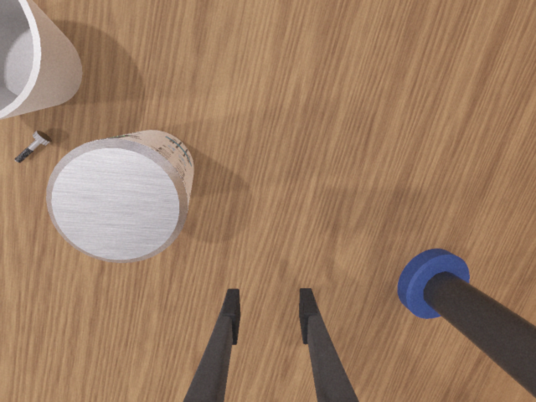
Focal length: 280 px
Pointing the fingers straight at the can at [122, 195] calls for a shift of 2.9in left and 2.6in up.
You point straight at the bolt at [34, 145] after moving 7.3in left and 3.1in up.
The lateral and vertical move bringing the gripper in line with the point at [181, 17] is 2.8in left and 6.9in up.
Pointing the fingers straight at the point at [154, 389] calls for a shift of 5.1in left and 7.7in down.
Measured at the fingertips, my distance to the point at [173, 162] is 3.8in.
